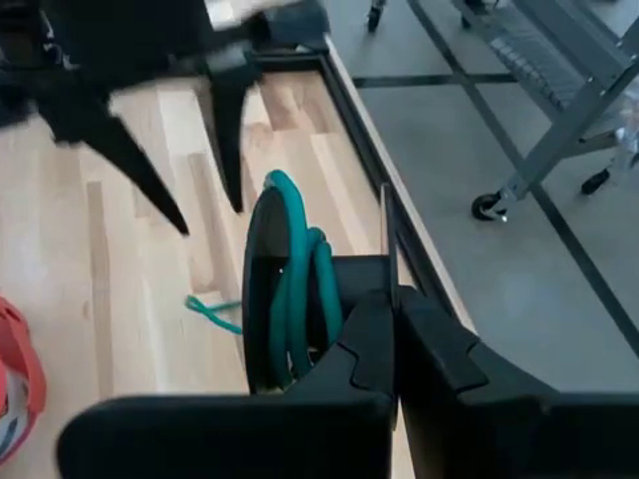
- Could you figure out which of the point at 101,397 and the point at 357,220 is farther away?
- the point at 357,220
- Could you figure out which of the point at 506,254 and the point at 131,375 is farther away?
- the point at 506,254
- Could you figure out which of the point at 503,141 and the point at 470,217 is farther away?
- the point at 503,141
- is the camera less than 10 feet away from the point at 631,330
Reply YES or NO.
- YES
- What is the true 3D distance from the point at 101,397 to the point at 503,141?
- roughly 6.1 feet
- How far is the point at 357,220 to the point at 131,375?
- roughly 0.9 feet
